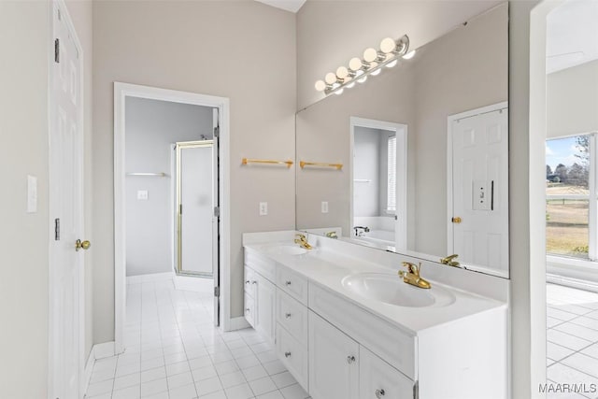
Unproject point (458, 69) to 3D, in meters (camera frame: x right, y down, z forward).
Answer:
(0.78, -0.63, 1.52)

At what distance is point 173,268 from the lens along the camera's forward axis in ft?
13.9

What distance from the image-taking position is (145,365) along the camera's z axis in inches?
86.2

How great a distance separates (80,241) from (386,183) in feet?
6.10

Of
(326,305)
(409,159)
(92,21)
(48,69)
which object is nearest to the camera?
(48,69)

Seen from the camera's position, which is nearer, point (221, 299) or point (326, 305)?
point (326, 305)

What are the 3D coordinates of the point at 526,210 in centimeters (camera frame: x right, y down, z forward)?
(90, 4, 124)

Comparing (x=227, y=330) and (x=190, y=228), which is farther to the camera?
(x=190, y=228)

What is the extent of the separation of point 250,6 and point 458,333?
2976 mm

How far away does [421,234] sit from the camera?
1730mm

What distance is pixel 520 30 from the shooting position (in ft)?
4.09

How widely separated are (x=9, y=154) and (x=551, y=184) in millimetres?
5213

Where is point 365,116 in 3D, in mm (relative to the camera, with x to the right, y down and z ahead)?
(467, -581, 2182)

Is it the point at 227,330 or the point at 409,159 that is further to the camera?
the point at 227,330

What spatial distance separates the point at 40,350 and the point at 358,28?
2475 mm

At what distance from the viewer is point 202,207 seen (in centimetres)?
404

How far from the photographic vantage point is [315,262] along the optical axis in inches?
81.0

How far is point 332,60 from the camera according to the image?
2551 millimetres

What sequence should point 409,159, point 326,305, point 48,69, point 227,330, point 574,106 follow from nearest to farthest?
point 48,69 → point 326,305 → point 409,159 → point 227,330 → point 574,106

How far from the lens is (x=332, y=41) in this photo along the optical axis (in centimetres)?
254

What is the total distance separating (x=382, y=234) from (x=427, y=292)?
62cm

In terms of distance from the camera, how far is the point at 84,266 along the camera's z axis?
195 centimetres

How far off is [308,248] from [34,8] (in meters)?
2.12
